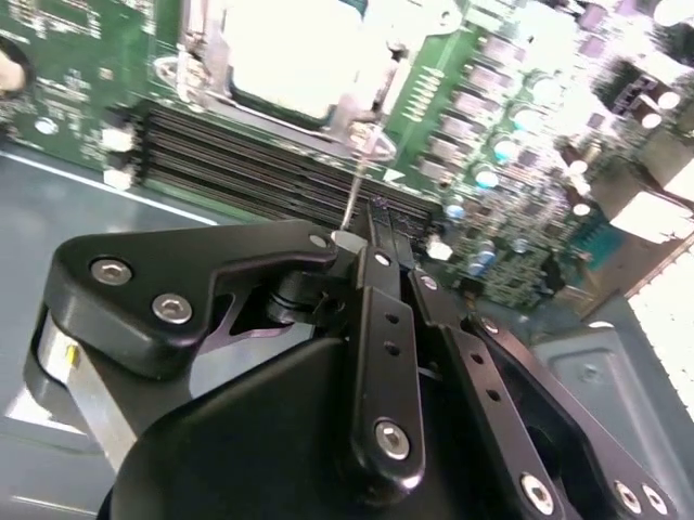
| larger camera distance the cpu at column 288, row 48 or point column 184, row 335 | the cpu at column 288, row 48 |
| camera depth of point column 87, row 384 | 0.069 m |
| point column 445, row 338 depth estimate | 0.095 m |
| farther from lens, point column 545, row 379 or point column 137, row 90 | point column 137, row 90 |
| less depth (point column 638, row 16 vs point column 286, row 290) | point column 286, row 290 |
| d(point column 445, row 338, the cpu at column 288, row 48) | 0.119 m |
